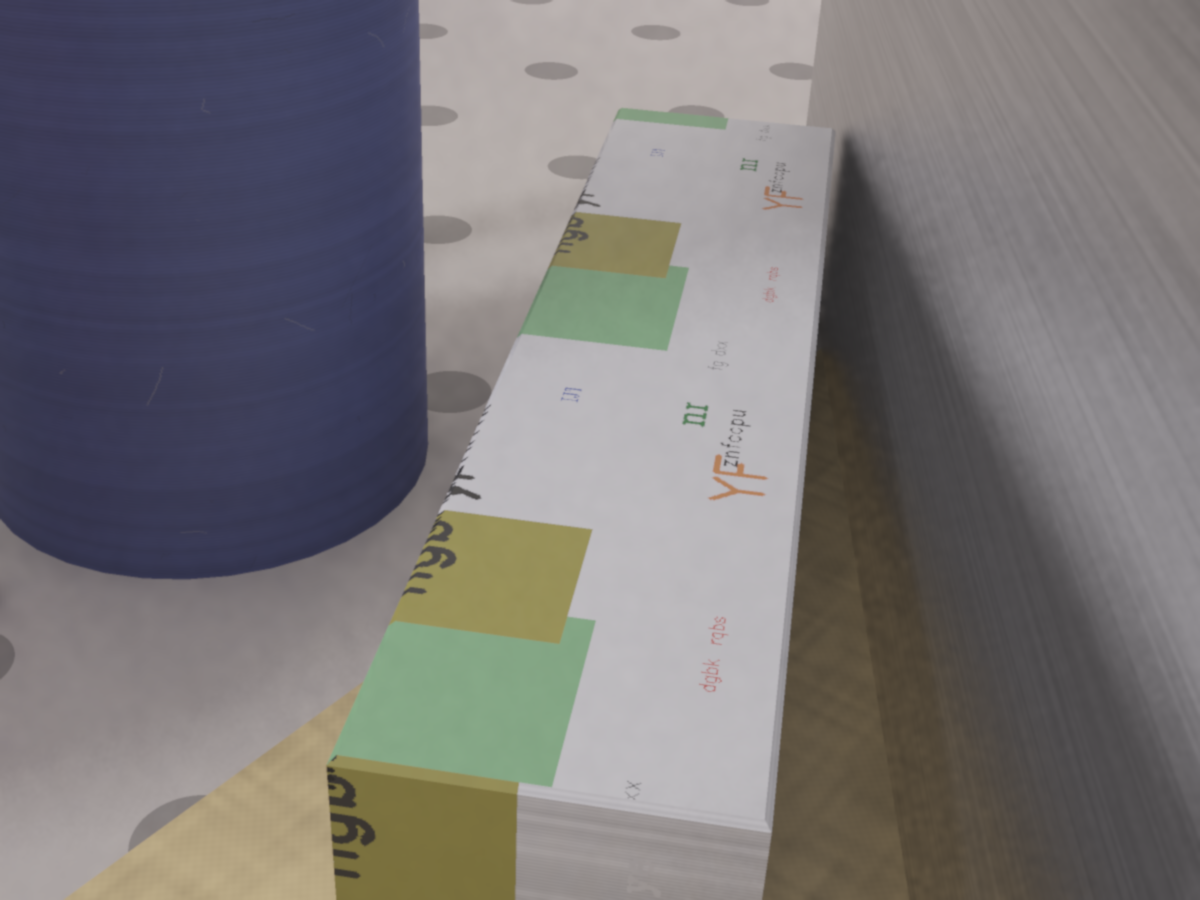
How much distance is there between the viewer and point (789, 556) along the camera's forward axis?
0.178 m

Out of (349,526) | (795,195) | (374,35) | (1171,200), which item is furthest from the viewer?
(795,195)

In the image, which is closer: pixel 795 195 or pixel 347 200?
pixel 347 200

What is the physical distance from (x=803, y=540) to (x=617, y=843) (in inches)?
4.34

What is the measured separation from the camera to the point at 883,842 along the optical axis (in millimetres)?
194

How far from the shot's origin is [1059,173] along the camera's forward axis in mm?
140

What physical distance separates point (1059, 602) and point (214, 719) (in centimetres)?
12.3

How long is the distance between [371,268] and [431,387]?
2.48 inches

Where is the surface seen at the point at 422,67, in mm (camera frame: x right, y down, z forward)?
(-51, -110, 439)

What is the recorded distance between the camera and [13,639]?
22.1 centimetres

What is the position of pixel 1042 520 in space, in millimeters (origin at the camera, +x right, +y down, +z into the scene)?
(40, 6, 138)

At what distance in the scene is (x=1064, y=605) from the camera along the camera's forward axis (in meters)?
0.130

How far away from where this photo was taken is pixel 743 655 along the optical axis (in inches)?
6.39

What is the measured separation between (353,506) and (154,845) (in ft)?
0.226

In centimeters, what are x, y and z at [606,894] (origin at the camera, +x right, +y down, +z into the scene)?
(0.1, 4.4, 15.0)

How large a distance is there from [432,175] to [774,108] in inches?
4.19

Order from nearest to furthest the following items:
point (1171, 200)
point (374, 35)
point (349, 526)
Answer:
point (1171, 200) < point (374, 35) < point (349, 526)

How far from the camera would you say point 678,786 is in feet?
0.478

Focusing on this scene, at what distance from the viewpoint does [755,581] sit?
0.173 metres

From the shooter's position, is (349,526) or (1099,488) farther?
(349,526)

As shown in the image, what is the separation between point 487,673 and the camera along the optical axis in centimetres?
15.8

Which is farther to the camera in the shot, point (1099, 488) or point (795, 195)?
point (795, 195)
